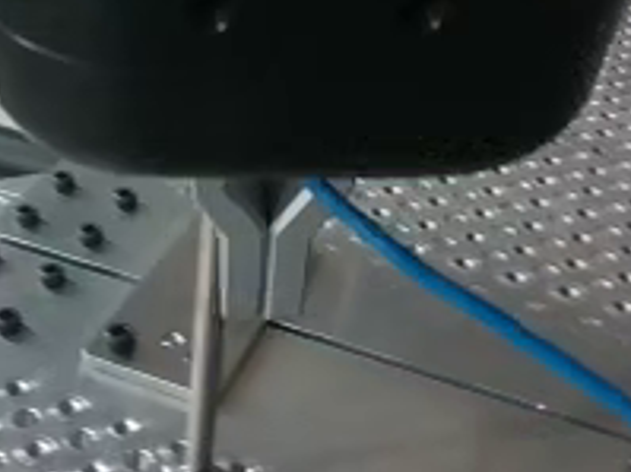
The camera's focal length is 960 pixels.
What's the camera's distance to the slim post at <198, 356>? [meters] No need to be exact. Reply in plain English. The camera is separated from the slim post at <198, 356> by 0.26 m.
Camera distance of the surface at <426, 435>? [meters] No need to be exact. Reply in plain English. Along the camera's viewing axis, the surface at <426, 435> is 0.32 m out.
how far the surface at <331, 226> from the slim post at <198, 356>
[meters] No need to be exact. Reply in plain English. Straight-line distance, the surface at <331, 226> to the slim post at <198, 356>: 0.16 m.
